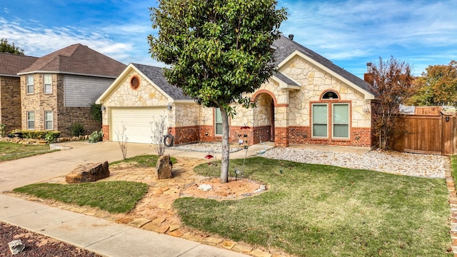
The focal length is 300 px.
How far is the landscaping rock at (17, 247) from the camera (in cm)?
475.8
